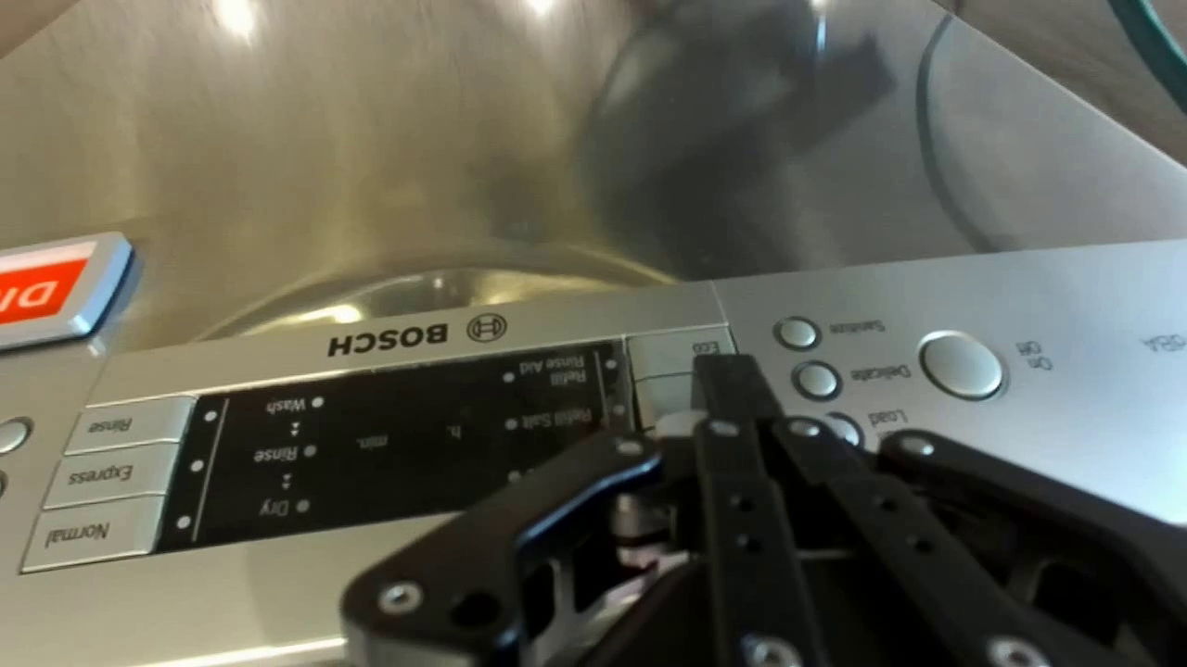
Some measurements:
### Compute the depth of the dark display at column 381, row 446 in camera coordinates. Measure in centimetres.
17.5 cm

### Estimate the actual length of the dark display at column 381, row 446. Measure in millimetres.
117 mm

